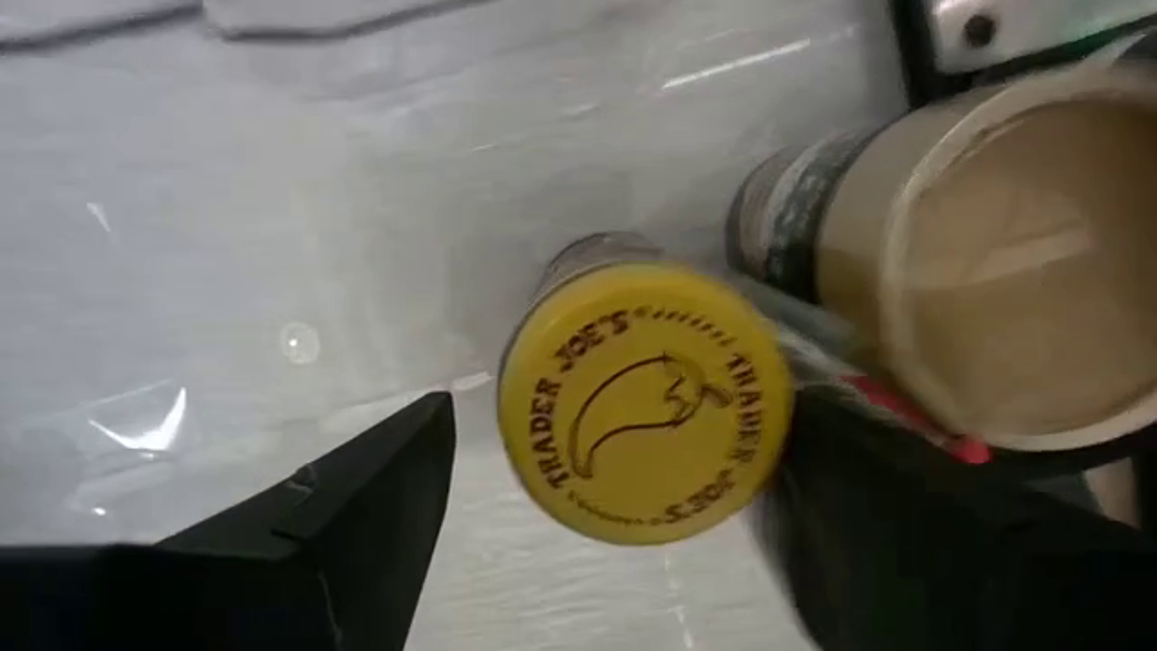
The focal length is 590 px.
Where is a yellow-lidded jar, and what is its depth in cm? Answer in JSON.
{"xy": [646, 425], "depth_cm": 9.6}
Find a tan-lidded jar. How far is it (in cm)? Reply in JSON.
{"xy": [1022, 272], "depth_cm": 9.5}
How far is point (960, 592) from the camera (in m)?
0.07
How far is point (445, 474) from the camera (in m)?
0.10
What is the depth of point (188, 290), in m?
0.20
